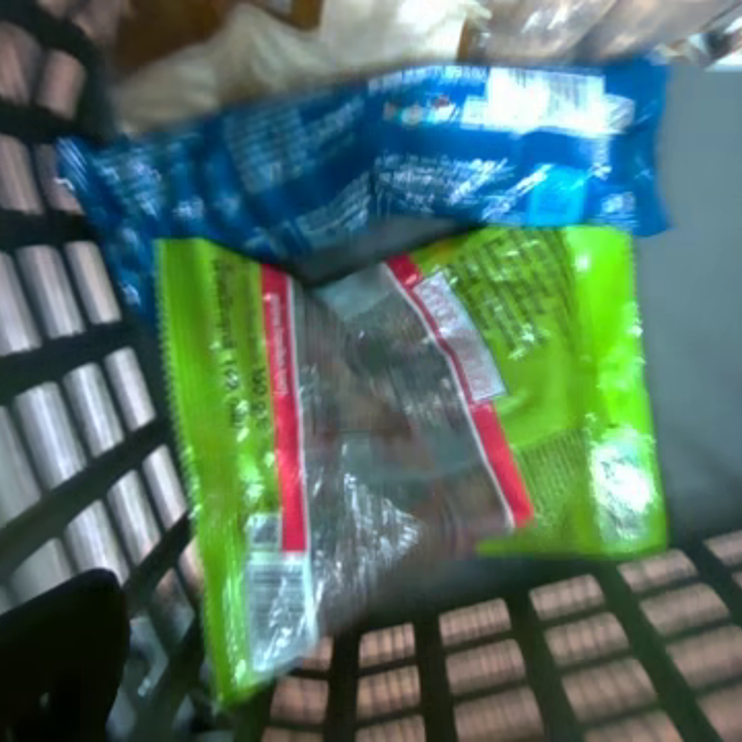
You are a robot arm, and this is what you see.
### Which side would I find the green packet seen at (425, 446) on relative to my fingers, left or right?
Left.

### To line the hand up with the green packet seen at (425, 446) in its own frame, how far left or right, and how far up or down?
1.4 centimetres to the left, then 4.6 centimetres down.

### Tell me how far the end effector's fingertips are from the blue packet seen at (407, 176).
15.6 centimetres.

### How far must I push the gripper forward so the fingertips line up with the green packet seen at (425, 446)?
11.6 centimetres.

